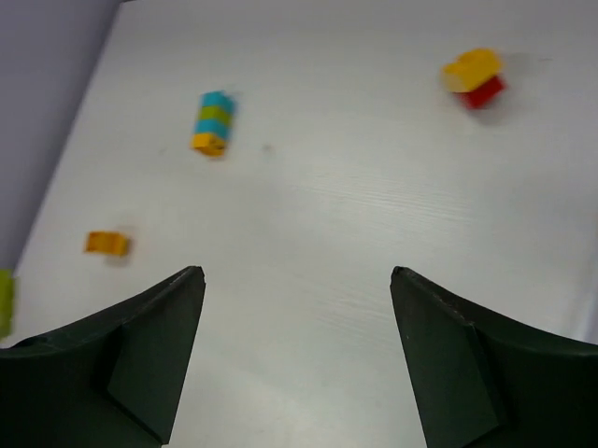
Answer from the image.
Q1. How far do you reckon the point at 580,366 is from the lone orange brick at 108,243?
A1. 553 mm

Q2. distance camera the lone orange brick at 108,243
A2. 513 mm

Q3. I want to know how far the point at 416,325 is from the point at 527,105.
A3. 299 mm

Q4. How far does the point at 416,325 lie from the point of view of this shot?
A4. 115 mm

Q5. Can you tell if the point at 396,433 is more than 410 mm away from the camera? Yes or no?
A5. No

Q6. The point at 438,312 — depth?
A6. 96 mm

